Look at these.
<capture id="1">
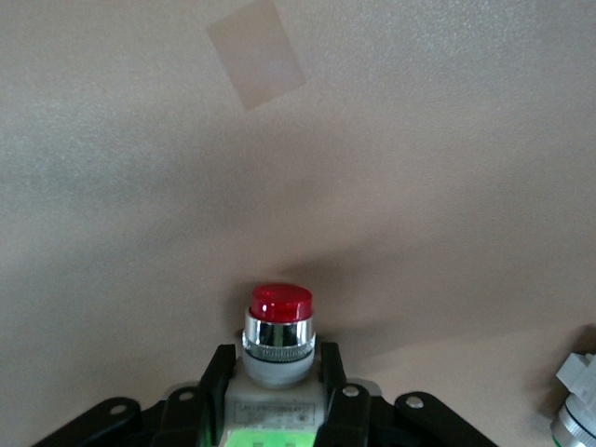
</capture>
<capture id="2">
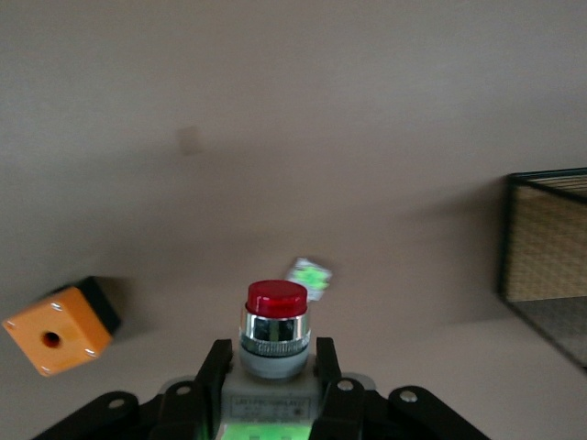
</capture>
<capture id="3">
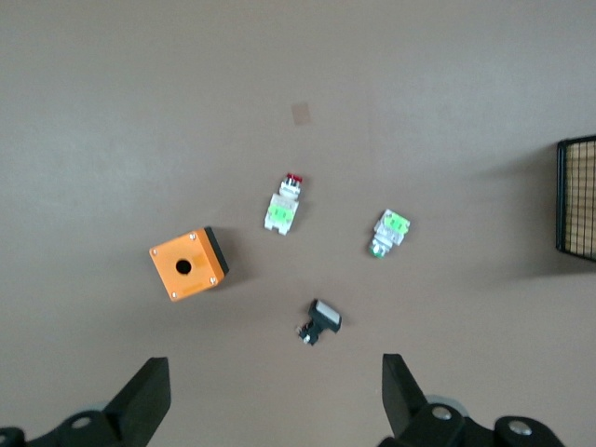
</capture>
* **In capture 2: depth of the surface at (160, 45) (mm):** 355
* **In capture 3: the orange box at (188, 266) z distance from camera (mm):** 488
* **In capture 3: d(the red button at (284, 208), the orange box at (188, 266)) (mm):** 152
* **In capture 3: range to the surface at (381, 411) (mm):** 563
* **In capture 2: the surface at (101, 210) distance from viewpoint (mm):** 406
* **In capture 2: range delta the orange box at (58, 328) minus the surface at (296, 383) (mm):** 239
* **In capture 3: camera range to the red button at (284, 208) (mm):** 496
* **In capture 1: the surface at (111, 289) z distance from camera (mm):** 149
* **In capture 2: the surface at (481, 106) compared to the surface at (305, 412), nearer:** surface at (305, 412)
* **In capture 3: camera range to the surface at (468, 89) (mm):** 489
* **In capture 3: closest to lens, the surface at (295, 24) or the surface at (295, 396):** surface at (295, 24)
